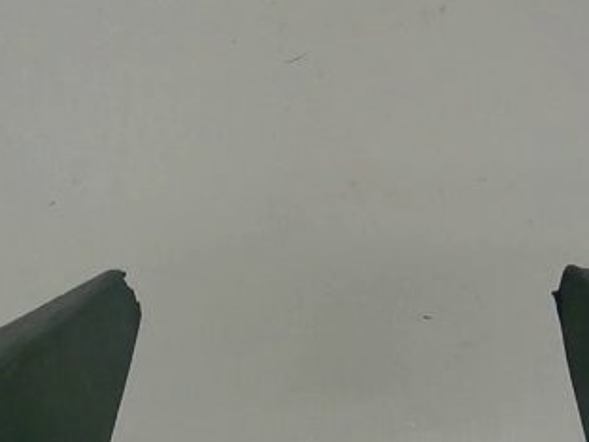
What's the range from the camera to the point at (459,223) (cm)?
38 centimeters

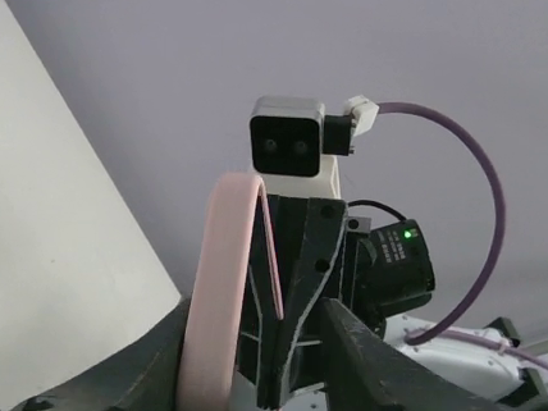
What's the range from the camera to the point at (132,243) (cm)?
70 centimeters

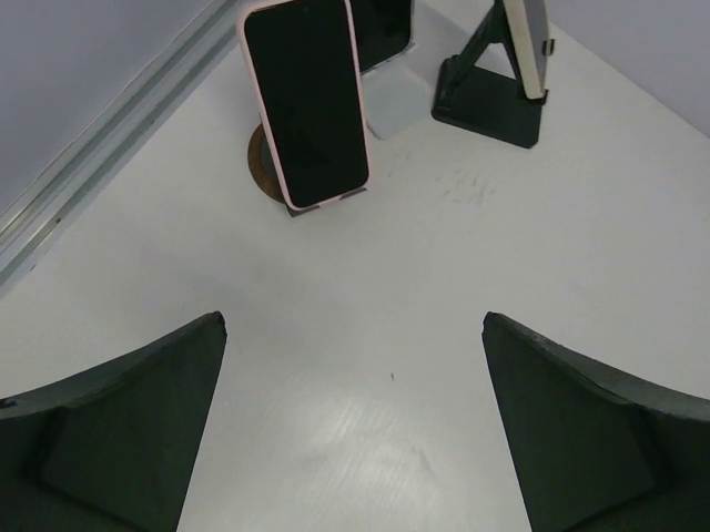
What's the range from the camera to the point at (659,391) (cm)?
8 centimeters

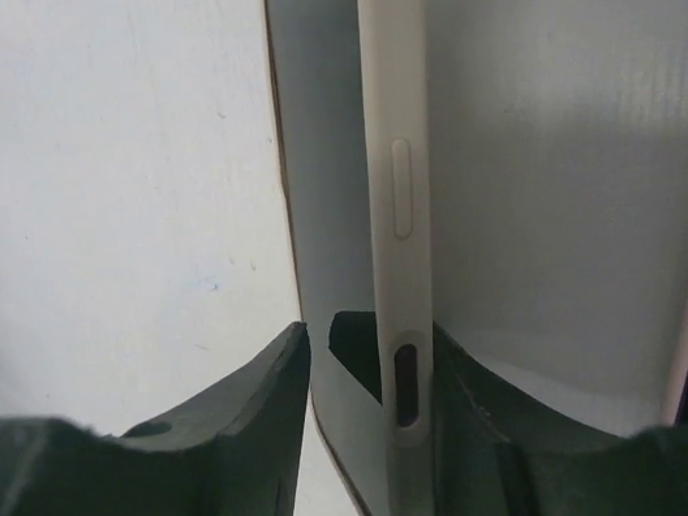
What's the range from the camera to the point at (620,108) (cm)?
10 centimeters

